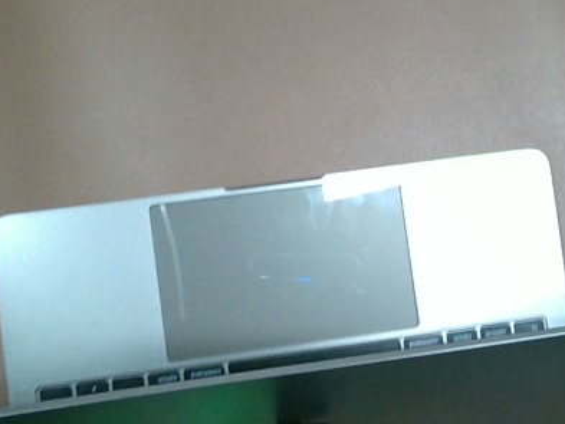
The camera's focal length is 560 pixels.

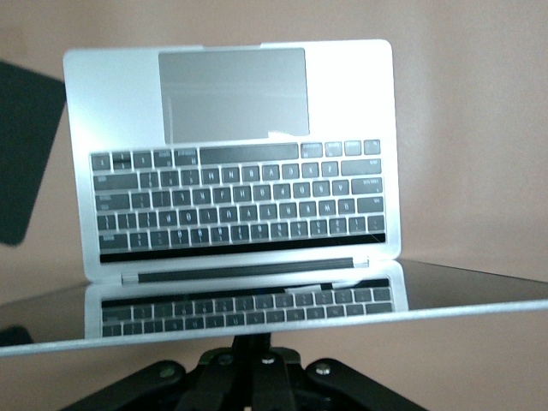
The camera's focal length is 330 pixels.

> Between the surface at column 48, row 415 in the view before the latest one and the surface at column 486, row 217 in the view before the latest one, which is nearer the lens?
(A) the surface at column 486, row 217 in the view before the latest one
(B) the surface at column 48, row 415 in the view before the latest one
B
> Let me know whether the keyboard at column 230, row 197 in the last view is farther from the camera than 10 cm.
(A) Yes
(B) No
A
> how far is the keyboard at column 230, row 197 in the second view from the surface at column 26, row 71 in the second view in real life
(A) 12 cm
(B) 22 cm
B
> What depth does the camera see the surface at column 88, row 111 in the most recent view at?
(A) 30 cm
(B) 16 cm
A
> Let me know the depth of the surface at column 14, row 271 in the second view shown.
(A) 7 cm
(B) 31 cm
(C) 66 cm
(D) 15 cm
B
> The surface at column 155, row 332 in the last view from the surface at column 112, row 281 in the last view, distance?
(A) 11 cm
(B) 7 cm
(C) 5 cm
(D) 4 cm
A
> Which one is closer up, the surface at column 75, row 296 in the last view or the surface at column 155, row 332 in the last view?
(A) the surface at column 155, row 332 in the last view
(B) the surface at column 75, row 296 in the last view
A
